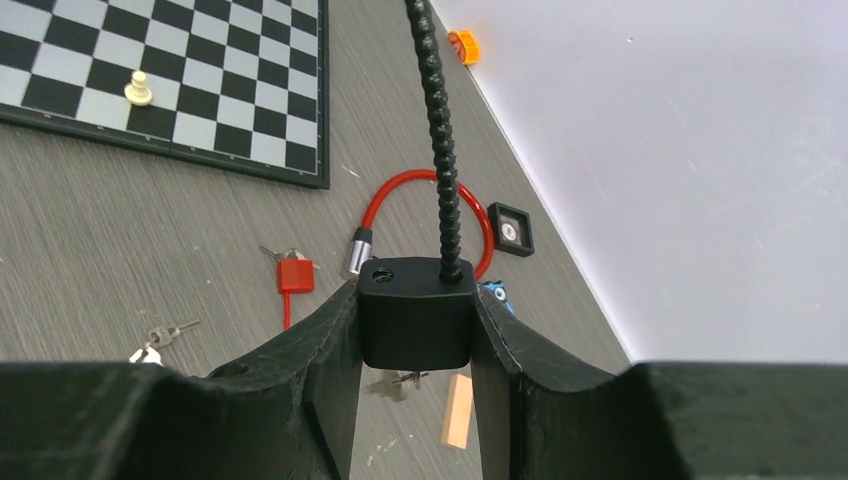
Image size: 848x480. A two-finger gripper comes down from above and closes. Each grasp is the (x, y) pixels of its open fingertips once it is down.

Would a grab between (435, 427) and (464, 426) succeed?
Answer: Yes

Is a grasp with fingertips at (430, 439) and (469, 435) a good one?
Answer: Yes

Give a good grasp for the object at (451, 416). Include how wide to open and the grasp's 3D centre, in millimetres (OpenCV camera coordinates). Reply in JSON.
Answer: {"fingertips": [[429, 408], [471, 411]], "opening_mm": 57, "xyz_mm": [28, 187, 477]}

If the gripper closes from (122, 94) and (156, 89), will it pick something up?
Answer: Yes

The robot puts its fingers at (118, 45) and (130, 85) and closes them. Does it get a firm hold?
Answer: No

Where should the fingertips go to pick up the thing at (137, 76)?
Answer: [[102, 87], [172, 94]]

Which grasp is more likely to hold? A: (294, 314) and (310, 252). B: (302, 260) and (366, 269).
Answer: A

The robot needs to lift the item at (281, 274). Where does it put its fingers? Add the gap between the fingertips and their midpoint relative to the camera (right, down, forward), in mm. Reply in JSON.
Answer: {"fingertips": [[265, 278], [318, 277]], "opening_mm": 54, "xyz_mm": [-134, 37, 434]}

